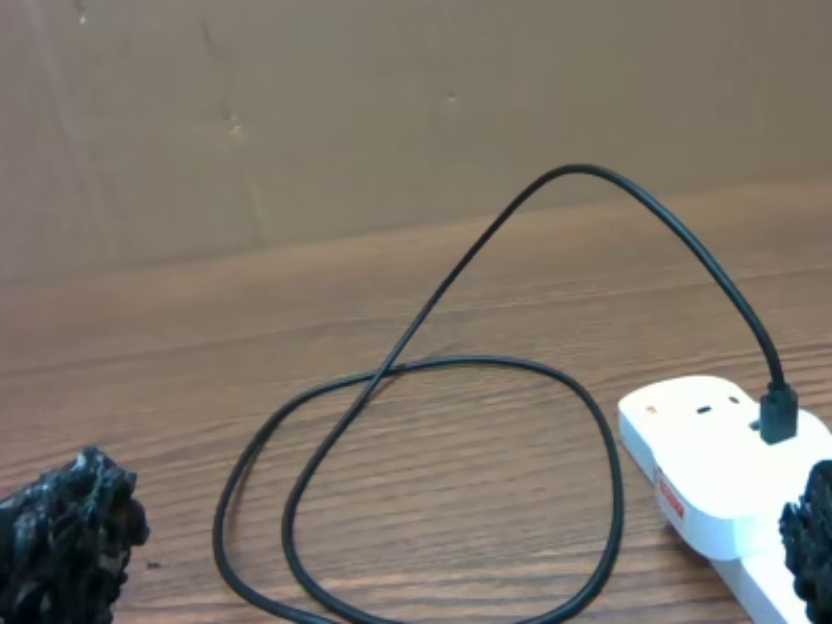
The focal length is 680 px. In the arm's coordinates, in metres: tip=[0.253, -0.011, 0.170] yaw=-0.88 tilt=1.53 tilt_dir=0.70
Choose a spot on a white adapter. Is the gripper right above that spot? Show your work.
White adapter: pixel (728, 477)
Spot straight below the gripper: below the picture
Gap right in the picture ≈ 0.081 m
Gap up in the picture ≈ 0.124 m
Picture right, in the arm's axes = (cos(yaw), sin(yaw)) = (cos(-0.88), sin(-0.88)) = (0.637, -0.771)
Picture up, in the arm's axes = (-sin(yaw), cos(yaw)) = (0.771, 0.637)
Move = gap right × picture right + gap up × picture up = 0.081 × (0.637, -0.771) + 0.124 × (0.771, 0.637) = (0.147, 0.017) m
Target = tip + move = (0.253, -0.011) + (0.147, 0.017) = (0.400, 0.006) m
Distance to move = √(0.147² + 0.017²) = 0.148 m
Lined up (within 0.02 m)? 0.148 ≥ 0.02, so no
